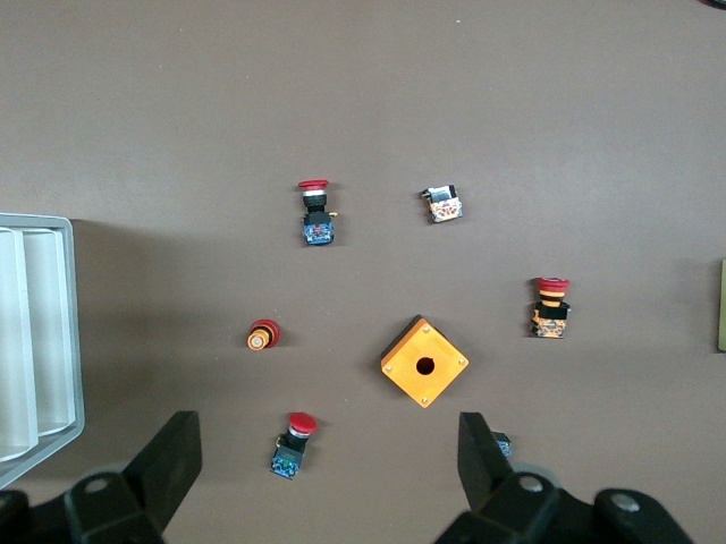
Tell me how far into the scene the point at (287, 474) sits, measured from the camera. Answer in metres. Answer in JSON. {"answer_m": 0.56}
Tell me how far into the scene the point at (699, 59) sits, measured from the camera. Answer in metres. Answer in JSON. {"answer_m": 0.54}
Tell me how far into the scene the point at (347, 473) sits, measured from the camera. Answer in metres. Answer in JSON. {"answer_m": 0.59}
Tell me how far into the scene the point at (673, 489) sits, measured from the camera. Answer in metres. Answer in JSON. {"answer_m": 0.60}
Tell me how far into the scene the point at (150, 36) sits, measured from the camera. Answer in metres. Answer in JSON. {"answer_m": 0.54}
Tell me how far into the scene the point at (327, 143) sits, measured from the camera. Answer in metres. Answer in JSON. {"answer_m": 0.55}
